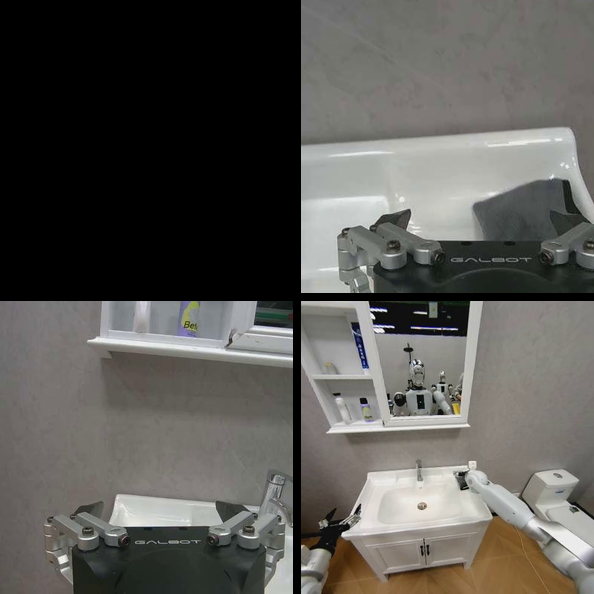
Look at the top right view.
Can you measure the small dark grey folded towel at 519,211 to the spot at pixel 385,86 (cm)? 18.3
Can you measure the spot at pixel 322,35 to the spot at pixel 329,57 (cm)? 2.0
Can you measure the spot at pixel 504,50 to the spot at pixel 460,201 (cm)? 16.9
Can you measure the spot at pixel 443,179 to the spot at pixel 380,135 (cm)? 8.7
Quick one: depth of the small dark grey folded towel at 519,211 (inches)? 11.3
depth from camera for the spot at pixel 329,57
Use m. 0.278
